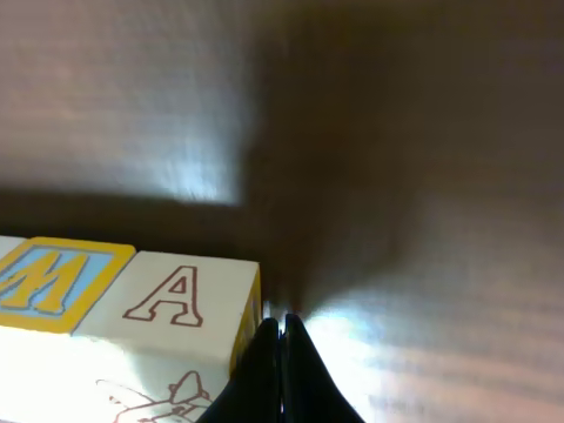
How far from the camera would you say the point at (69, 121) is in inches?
3.5
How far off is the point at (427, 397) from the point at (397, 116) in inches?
3.1
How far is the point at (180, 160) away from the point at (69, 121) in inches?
1.1
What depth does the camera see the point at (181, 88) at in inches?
3.3
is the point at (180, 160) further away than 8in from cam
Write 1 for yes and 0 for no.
0
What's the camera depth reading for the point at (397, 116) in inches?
3.2
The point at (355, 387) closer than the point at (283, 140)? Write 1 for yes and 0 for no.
0
